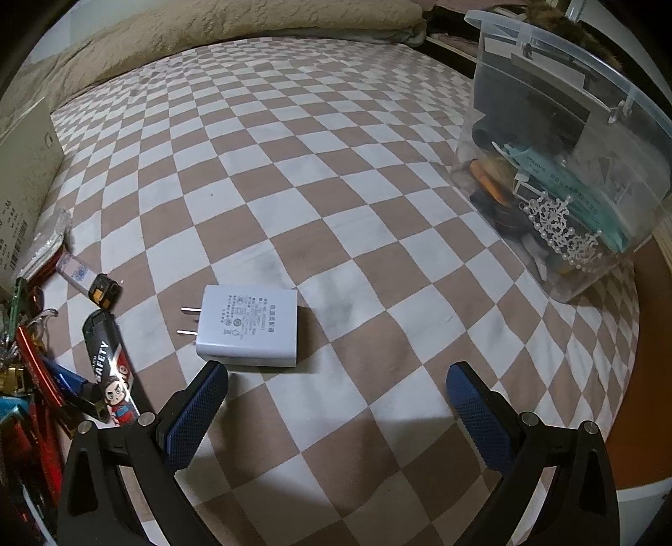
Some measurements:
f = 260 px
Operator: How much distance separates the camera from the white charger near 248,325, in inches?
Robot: 4.3 inches
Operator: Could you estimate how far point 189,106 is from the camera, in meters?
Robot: 0.241 meters
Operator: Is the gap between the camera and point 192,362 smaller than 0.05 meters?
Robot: no
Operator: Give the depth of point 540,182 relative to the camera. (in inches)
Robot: 6.5 inches
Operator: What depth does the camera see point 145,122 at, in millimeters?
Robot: 216 millimeters
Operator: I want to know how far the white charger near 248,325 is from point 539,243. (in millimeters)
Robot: 250 millimeters
